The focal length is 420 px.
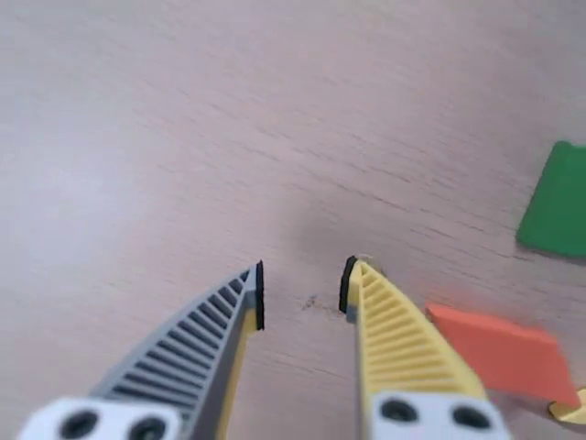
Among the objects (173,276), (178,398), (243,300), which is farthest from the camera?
(173,276)

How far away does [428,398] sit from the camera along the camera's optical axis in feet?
0.249

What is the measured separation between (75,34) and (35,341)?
9.8 centimetres

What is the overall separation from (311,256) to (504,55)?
0.078m

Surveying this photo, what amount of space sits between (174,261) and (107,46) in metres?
0.063

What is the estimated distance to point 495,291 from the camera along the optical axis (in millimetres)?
134

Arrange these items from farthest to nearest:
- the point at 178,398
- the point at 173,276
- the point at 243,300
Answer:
the point at 173,276
the point at 243,300
the point at 178,398

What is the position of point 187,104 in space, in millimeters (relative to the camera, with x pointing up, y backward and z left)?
(30, -115, 26)

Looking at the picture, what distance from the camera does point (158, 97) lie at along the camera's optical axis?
0.114 meters

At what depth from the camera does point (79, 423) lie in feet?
0.232

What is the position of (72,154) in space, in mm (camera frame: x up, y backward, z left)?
(17, -119, 60)

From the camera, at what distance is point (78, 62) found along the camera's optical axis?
111mm

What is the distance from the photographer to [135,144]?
11.8 cm

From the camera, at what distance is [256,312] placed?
0.116 metres

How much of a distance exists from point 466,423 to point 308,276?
6.5 cm

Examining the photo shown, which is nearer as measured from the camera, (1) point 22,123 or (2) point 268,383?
(1) point 22,123

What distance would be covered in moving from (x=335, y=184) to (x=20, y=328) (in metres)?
0.112

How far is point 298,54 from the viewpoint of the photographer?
0.367 ft

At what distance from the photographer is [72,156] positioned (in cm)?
11.9

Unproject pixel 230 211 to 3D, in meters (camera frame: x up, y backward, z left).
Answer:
(0.001, -0.124, 0.016)

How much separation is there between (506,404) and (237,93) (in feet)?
0.463

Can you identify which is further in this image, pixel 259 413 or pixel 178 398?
pixel 259 413

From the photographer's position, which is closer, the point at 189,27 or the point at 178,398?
the point at 178,398
